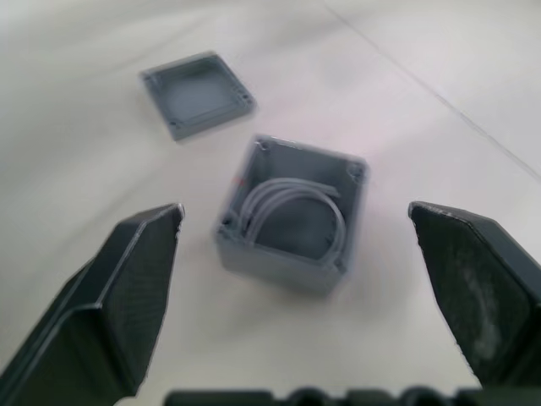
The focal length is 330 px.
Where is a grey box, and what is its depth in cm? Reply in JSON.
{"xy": [305, 219], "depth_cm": 20.2}
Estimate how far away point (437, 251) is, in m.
0.087
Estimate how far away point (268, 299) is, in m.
0.184
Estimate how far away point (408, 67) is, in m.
0.332
